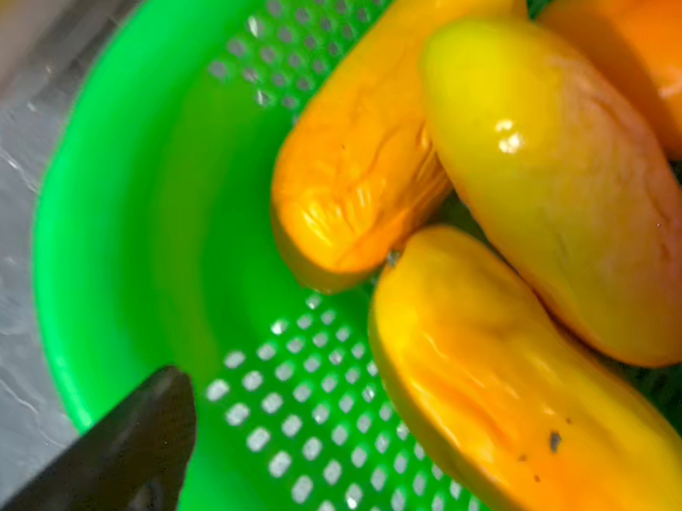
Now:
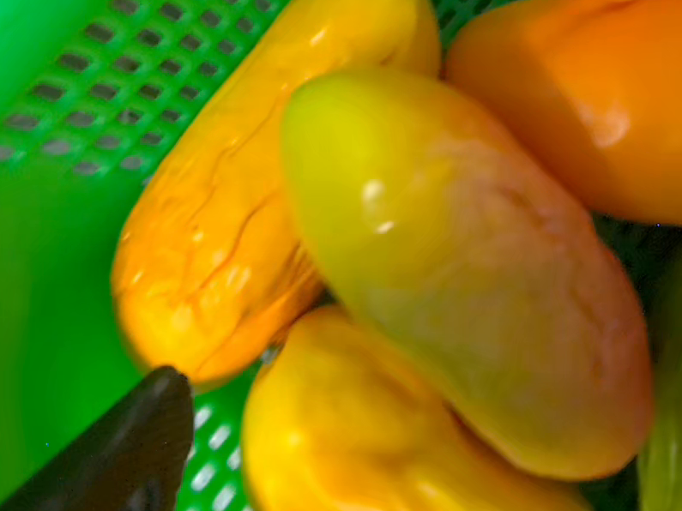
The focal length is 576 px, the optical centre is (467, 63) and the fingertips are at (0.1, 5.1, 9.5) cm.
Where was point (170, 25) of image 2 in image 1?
out of view
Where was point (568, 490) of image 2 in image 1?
[637, 385]
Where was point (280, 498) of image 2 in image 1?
[408, 357]
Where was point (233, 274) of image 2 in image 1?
[373, 183]
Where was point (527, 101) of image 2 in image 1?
[603, 59]
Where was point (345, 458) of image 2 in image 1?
[461, 327]
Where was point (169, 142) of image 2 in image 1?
[314, 87]
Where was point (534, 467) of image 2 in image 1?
[612, 350]
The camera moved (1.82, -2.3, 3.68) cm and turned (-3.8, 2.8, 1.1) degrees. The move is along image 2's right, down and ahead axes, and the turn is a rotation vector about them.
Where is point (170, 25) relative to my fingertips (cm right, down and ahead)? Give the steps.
Same point in image 1: out of view, so can't triangulate
Depth by eye ~ 12.9 cm
Right of the camera = (x - centre x) * depth / focal length = (170 - 467) * 12.9 / 576 = -6.7 cm
Down from the camera = (y - centre y) * depth / focal length = (25 - 63) * 12.9 / 576 = -0.9 cm
Offset = (right, down, depth) - fingertips = (-6.7, -0.9, 12.9) - (0.1, 5.1, 9.5) = (-6.8, -6.0, 3.4) cm
Is that point where the fingertips would close? no
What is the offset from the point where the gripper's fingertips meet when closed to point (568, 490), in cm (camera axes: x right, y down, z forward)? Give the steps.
Same point in image 1: (637, 385)
Lens distortion: small
Without the rotation = (637, 385) rotated by (3.8, -2.8, -1.1) degrees = (607, 330)
Parallax in y = 330 - 490 = -160 px
Pixels from centre = 330 - 63 = 267 px
Depth = (focal length * move down - pixels from centre * move ahead) / parallax = (576 * (-2.3) - 267 * 3.68) / (-160) = (-1324.8 - 982.56) / (-160) = -2307.36 / (-160) = 14.4 cm
Right of the camera ~ 2.5 cm
Down from the camera ~ 10.0 cm
Offset = (right, down, depth) - fingertips = (2.5, 10.0, 14.4) - (0.1, 5.1, 9.5) = (2.4, 4.9, 4.9) cm
Is that point where the fingertips would close? no
